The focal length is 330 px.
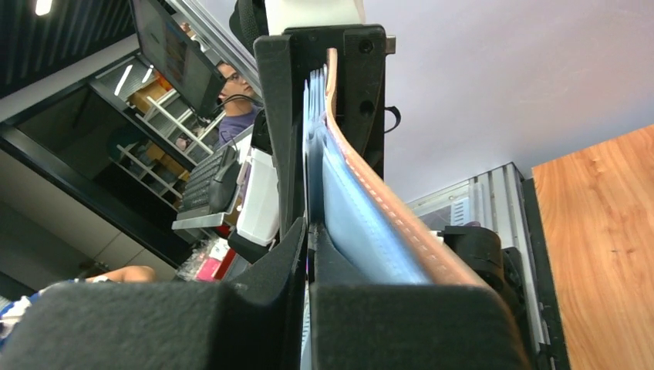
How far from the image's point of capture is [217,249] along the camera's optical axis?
3645 mm

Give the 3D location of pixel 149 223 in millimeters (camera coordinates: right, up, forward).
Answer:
(-2107, -482, 3982)

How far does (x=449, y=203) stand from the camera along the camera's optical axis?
698 millimetres

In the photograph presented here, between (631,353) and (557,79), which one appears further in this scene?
(557,79)

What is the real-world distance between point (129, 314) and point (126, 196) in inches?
179.57

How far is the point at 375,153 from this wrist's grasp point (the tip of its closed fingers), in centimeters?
6.4

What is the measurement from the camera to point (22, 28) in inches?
110.64

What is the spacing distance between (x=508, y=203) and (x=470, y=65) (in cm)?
25.3

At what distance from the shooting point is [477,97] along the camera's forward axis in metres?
0.587

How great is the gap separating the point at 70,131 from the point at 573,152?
4560 millimetres

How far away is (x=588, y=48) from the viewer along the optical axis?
1.600 ft

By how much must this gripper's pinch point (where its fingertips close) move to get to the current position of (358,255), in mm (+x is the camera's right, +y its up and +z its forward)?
(16, -1, -55)

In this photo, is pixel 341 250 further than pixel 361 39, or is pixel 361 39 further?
pixel 361 39

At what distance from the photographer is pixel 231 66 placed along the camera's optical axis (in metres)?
0.662

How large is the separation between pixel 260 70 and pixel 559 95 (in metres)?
0.560

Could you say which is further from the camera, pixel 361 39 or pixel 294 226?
pixel 361 39

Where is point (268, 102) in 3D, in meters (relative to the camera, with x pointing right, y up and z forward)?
(-0.031, 0.046, 0.187)

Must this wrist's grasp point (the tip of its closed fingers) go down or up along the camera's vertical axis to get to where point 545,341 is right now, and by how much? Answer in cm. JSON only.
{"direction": "down", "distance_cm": 17.6}

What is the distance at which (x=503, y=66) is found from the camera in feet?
1.773

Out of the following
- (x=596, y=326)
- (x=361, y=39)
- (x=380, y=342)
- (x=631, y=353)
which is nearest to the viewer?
(x=380, y=342)

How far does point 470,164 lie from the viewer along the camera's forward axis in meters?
0.680

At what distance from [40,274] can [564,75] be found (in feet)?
14.510

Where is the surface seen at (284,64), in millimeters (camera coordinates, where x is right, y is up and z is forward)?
(-21, 65, 180)

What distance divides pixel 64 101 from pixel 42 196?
1119 millimetres

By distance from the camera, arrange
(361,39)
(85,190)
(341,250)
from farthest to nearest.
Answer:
(85,190)
(361,39)
(341,250)

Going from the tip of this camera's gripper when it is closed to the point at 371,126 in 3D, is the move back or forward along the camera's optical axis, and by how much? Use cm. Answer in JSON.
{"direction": "forward", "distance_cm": 3.2}

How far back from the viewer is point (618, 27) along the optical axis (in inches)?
18.16
